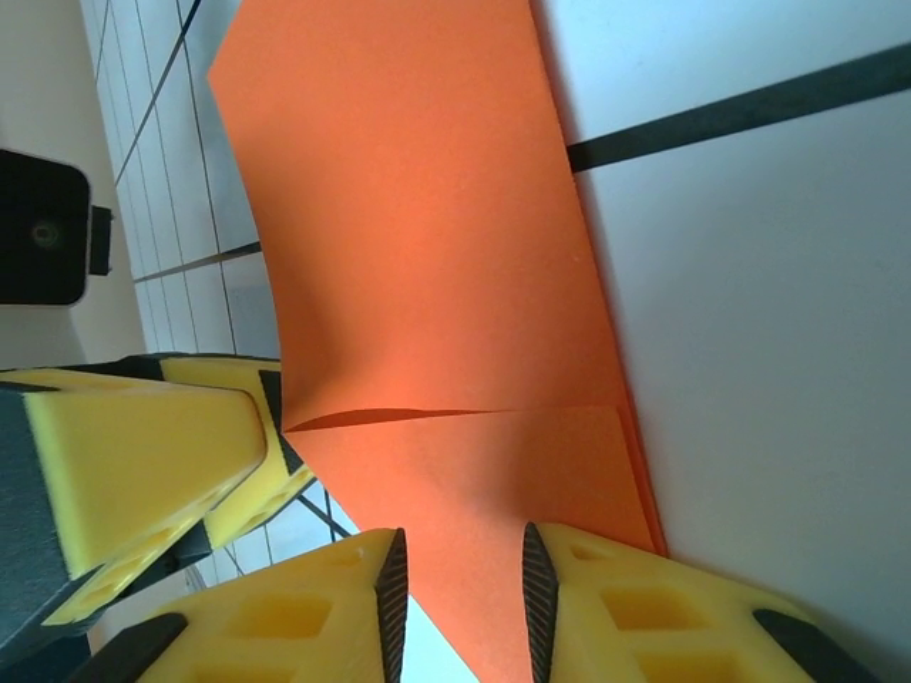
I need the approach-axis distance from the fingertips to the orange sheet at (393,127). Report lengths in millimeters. It's 44 millimeters.
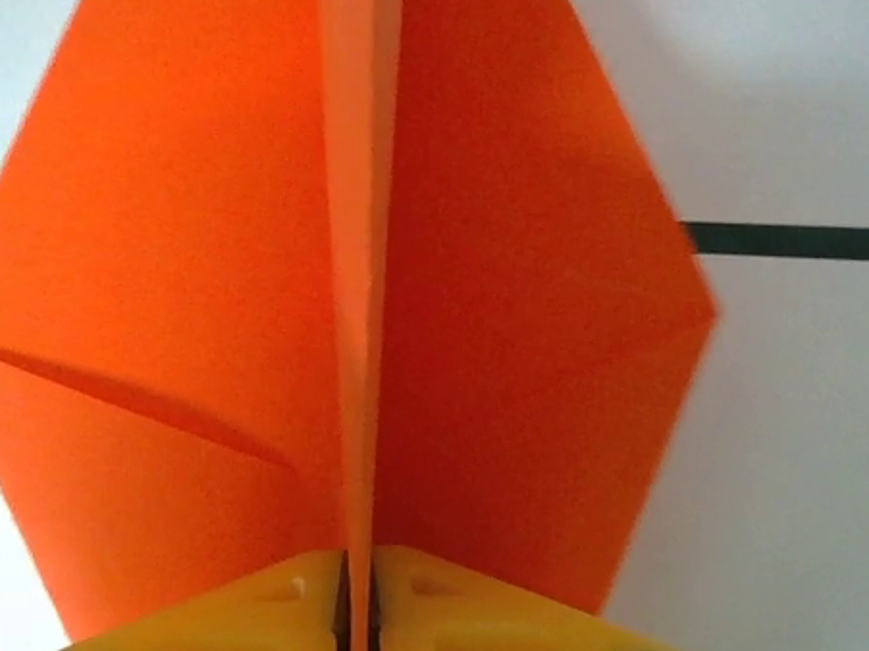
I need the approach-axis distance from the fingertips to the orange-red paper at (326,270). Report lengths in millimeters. It's 24 millimeters.
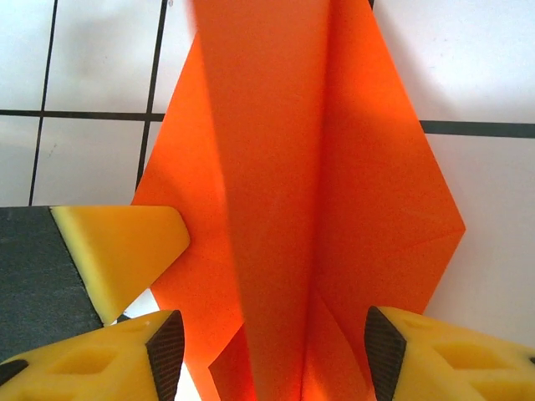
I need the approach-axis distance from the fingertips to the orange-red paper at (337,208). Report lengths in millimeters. It's 28 millimeters.
